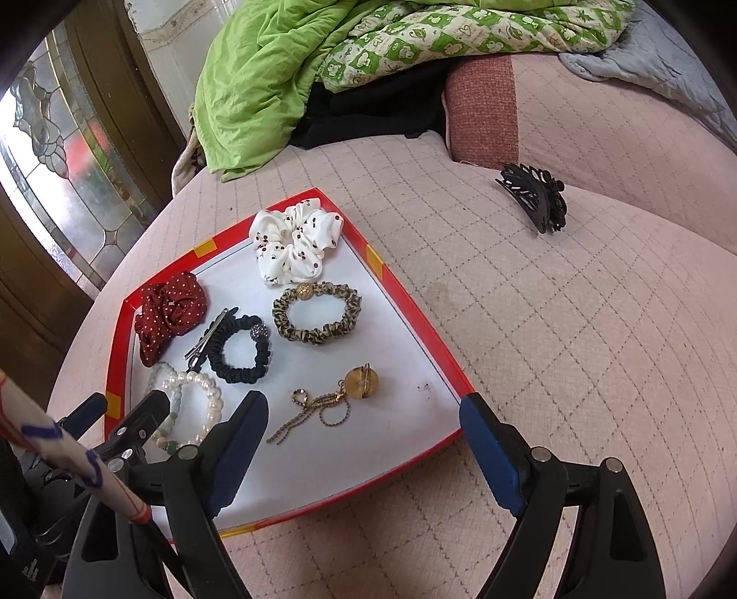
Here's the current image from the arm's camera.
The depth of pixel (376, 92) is 331 millimeters.
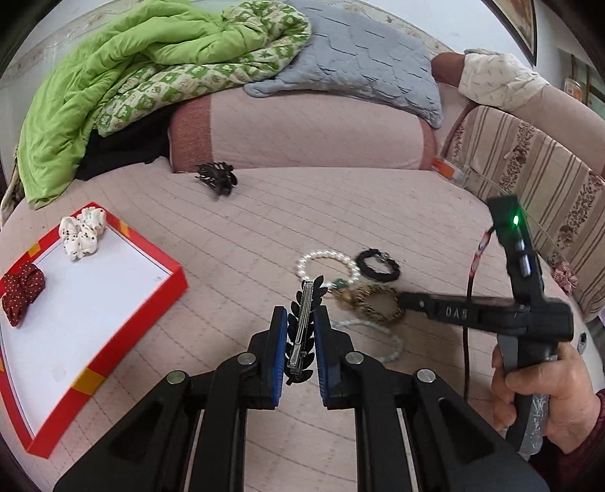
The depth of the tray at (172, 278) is 180 millimeters.
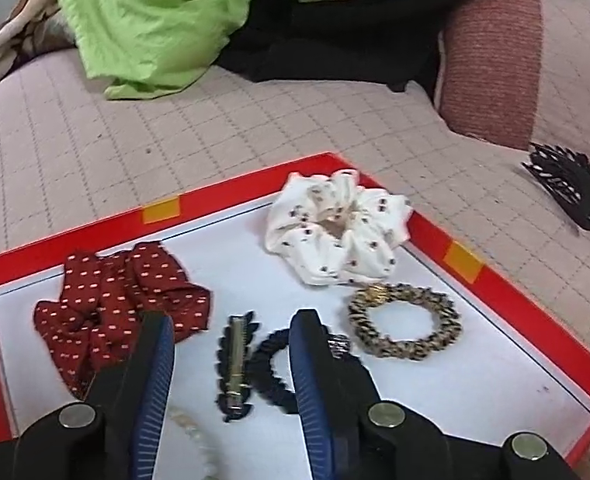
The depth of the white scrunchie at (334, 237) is 281 millimeters.
